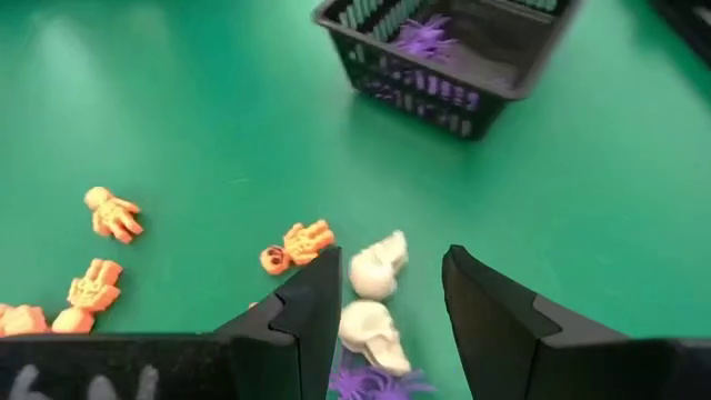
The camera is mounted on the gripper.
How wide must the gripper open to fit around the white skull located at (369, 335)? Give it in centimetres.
approximately 2.0 centimetres

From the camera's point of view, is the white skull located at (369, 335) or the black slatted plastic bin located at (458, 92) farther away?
the black slatted plastic bin

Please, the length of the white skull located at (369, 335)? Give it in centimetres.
approximately 2.9 centimetres

